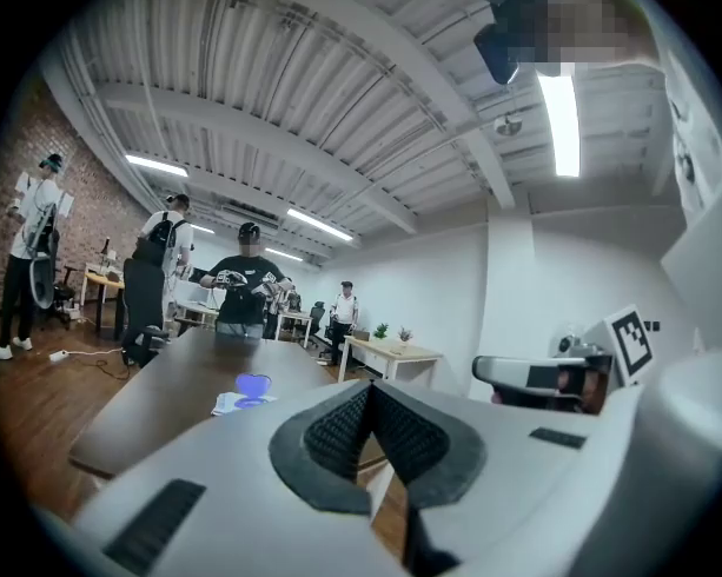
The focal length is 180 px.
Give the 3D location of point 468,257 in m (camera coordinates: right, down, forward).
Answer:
(1.446, -0.427, 2.150)

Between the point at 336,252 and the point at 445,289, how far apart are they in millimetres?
3664

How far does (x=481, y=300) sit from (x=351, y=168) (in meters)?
2.402

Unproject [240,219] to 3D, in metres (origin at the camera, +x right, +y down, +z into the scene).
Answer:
(-2.821, -1.614, 3.585)

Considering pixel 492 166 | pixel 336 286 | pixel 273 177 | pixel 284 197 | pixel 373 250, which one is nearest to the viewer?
pixel 492 166

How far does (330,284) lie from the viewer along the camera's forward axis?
203.61 inches

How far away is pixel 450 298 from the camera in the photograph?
2270mm

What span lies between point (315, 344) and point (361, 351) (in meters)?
1.542

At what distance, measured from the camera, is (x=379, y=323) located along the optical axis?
3.274 metres

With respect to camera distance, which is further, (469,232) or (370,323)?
(370,323)

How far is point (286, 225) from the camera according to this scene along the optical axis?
439.6 centimetres

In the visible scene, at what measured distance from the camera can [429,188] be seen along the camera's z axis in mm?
2225

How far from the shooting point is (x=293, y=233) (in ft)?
15.954

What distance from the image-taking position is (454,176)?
6.115 ft

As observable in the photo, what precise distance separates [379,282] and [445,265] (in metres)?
1.394

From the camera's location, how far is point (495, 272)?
1679 mm

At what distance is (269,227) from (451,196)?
388.4cm

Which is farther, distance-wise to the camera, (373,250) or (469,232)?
(373,250)

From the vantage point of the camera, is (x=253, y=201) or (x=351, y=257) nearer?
(x=253, y=201)

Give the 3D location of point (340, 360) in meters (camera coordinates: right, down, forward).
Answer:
(-0.402, 1.435, 3.350)

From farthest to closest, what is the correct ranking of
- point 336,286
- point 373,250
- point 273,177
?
point 336,286 > point 373,250 > point 273,177

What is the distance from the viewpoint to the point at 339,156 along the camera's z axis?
6.485 feet

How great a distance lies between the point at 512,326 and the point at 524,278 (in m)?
0.519
